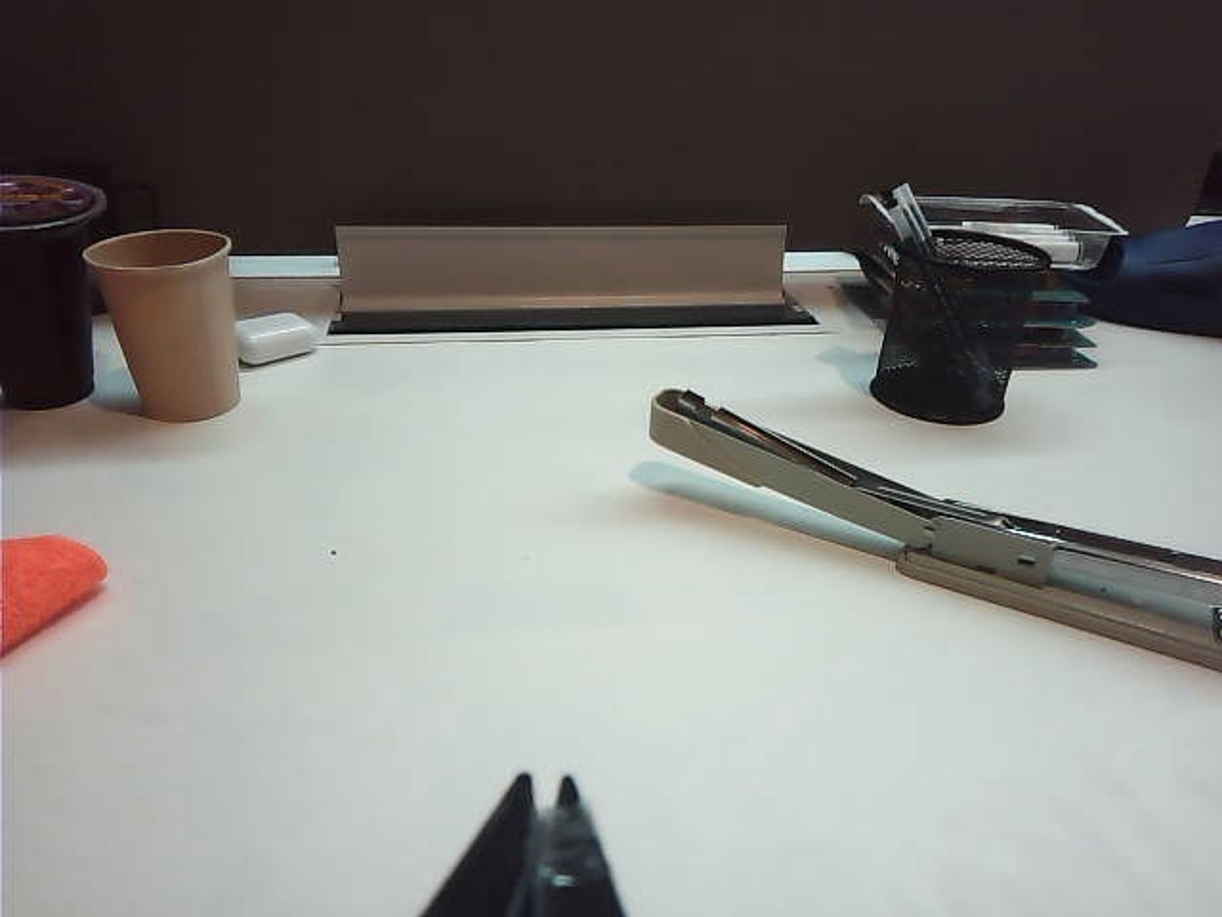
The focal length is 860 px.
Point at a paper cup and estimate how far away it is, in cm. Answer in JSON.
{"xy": [168, 321], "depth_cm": 47.7}
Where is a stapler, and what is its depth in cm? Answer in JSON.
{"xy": [955, 537], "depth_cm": 38.4}
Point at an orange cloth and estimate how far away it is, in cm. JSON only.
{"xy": [42, 583], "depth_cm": 33.9}
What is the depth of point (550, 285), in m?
0.718
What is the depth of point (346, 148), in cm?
68.7
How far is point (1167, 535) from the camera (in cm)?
43.3
